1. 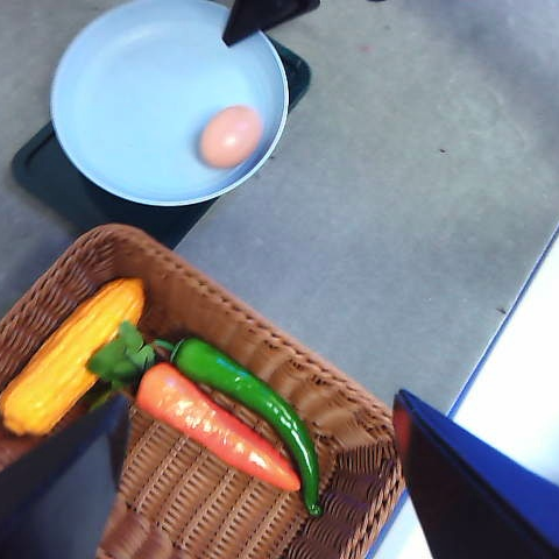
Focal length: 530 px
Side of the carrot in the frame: left.
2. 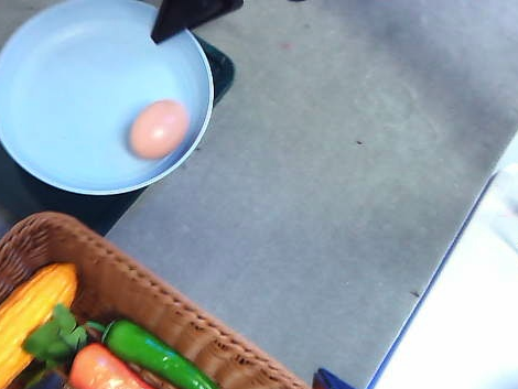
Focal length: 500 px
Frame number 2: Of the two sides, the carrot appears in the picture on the left.
